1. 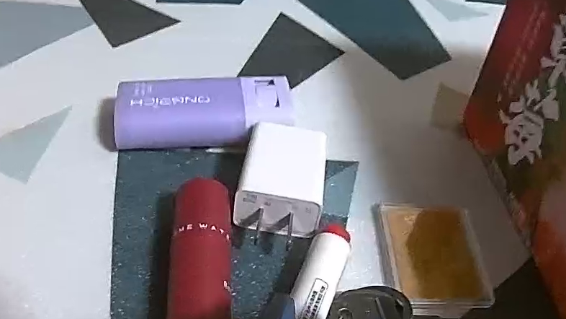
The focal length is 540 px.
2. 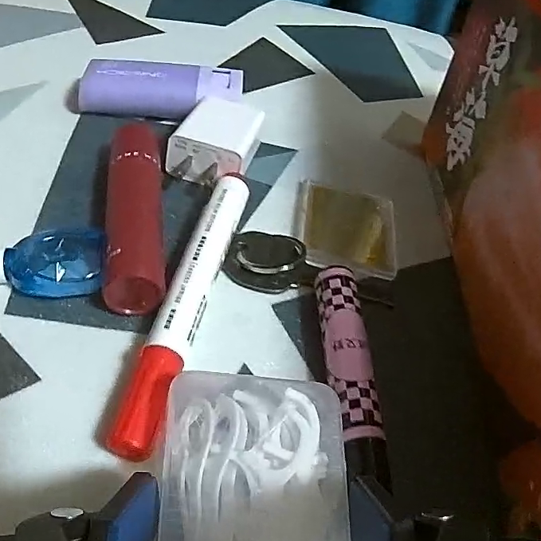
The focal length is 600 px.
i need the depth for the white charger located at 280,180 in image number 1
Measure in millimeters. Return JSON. {"value_mm": 218}
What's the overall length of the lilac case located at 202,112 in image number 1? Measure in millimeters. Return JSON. {"value_mm": 85}
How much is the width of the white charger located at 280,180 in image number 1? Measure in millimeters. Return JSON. {"value_mm": 34}
